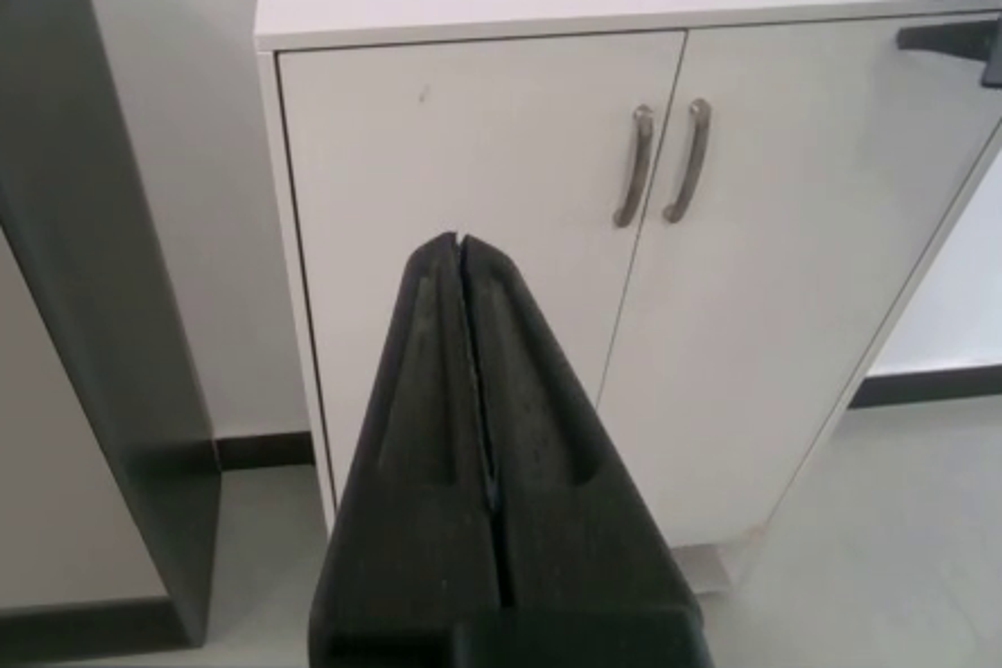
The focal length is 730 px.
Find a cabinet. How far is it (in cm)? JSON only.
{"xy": [628, 12], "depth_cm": 44.6}
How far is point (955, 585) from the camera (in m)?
0.97
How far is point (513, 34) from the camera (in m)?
0.44
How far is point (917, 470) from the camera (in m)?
1.09
